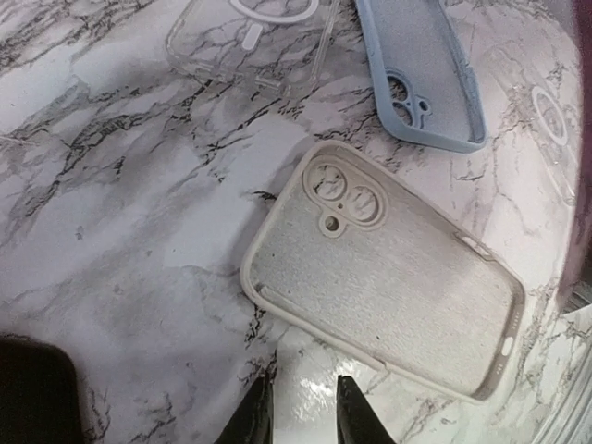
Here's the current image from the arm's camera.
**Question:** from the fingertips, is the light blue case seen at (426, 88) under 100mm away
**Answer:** No.

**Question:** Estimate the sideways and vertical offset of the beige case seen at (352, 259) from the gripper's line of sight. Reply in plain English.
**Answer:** Shift 21mm right and 20mm up.

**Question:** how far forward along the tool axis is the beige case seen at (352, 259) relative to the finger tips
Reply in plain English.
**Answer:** 53mm ahead.

